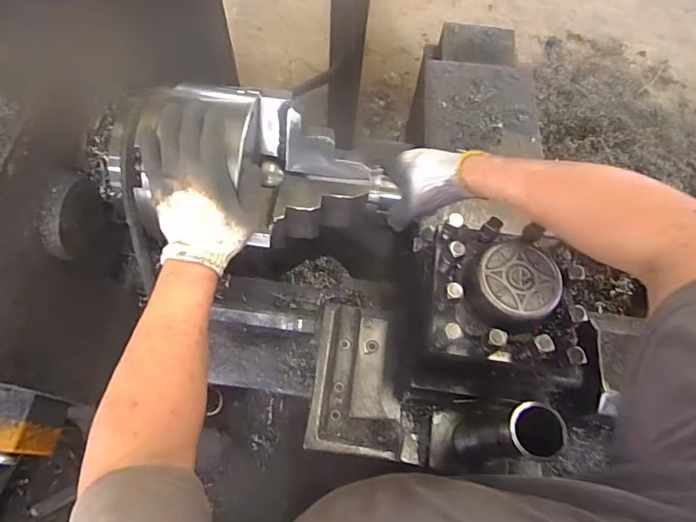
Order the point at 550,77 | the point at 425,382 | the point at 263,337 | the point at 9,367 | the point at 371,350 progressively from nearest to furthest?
the point at 9,367 → the point at 425,382 → the point at 371,350 → the point at 263,337 → the point at 550,77

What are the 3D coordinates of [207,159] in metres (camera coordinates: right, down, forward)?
(-0.146, -0.105, 0.479)

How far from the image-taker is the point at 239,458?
4.396 feet

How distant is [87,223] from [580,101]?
5.580 ft

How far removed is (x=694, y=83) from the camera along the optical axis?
2.166m

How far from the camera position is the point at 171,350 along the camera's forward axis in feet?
1.356

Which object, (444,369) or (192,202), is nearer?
(192,202)

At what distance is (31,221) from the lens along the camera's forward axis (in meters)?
0.453

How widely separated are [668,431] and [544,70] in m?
1.975

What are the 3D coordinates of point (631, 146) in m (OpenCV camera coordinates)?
(0.962, -0.389, 1.601)

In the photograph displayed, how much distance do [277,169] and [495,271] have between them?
29.1cm

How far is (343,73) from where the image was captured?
102.8cm

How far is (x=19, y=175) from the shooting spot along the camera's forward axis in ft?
1.412

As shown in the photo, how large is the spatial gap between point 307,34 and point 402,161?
1.733 m

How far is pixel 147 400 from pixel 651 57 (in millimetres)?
2492

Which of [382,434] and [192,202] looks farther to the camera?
[382,434]

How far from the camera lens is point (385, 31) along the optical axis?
81.04 inches

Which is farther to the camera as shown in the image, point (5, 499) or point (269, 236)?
point (5, 499)

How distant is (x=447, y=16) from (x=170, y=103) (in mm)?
1933

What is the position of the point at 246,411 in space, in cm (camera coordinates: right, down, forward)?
(-30.6, 45.1, 138.1)

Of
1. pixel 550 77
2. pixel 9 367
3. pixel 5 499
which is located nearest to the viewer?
pixel 9 367

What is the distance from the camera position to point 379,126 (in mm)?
1863

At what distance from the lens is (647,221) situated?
362mm
